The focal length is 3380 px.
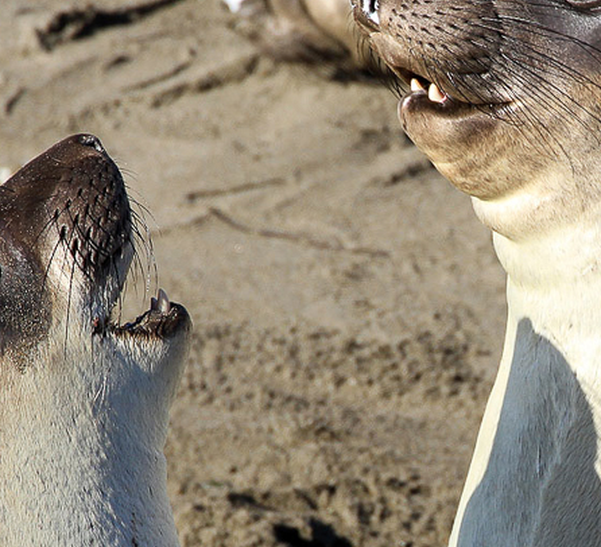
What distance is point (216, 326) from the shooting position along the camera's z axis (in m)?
11.7

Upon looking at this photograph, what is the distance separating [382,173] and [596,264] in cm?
794

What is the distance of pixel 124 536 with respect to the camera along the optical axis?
18.0 ft

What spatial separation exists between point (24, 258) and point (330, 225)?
719 centimetres

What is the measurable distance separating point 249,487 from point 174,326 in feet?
13.9

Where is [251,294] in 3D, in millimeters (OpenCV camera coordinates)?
(-176, 75, 12102)

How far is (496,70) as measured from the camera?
19.4 ft

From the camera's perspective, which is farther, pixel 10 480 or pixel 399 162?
pixel 399 162

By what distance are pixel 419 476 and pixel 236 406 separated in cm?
87

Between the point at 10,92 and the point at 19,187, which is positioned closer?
the point at 19,187

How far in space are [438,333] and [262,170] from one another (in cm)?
210

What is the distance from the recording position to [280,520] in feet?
31.9

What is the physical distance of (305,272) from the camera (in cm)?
1238

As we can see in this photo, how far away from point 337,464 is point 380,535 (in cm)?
54

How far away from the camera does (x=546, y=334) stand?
5.85 meters

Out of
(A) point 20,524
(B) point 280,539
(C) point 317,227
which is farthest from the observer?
(C) point 317,227

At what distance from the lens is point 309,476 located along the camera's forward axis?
10134 mm

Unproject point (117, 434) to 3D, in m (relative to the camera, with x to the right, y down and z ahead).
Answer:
(-0.30, 0.27, 5.62)

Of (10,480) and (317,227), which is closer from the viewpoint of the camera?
(10,480)

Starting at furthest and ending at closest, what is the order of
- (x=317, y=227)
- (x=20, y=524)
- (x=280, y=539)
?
(x=317, y=227) > (x=280, y=539) > (x=20, y=524)

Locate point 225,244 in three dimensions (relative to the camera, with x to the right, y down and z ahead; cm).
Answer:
(-28, -11, 1267)

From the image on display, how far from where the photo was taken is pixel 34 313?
564 cm

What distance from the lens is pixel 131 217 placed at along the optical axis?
20.6ft
